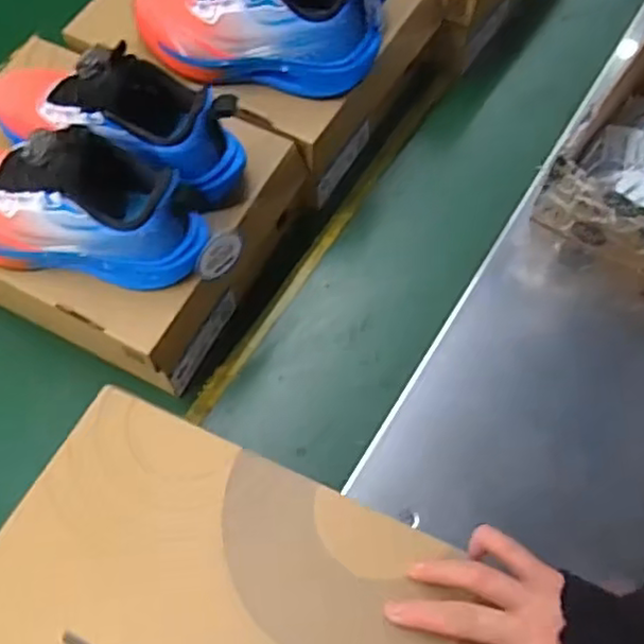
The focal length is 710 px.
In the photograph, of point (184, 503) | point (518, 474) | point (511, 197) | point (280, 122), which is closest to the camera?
point (184, 503)

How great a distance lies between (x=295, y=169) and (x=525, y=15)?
45.4 cm

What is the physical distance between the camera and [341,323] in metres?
0.689

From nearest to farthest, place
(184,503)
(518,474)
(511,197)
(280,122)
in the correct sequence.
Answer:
(184,503)
(518,474)
(280,122)
(511,197)

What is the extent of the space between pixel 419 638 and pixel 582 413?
287mm

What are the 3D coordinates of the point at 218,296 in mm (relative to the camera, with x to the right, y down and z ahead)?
(-95, -23, 647)

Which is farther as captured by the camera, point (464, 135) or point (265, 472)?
point (464, 135)

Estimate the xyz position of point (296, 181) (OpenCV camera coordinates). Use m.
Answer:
(-0.024, -0.132, 0.670)

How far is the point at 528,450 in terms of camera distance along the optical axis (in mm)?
604

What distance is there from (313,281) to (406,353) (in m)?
0.127

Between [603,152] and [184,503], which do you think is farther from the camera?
[603,152]

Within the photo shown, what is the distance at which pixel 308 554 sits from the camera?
17.67 inches

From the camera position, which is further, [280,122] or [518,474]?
[280,122]

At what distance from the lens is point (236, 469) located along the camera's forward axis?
48.3 cm

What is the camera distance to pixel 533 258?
734 mm

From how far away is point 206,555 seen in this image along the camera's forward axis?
1.481 feet

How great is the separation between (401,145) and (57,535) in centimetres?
54.1

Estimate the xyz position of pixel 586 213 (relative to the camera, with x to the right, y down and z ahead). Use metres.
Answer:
(0.238, -0.098, 0.645)

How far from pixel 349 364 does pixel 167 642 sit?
313mm

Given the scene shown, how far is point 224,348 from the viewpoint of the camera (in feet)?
2.252

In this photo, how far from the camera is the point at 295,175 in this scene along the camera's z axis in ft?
2.174

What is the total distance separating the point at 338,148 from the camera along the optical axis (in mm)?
722

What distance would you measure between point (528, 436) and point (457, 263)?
181mm
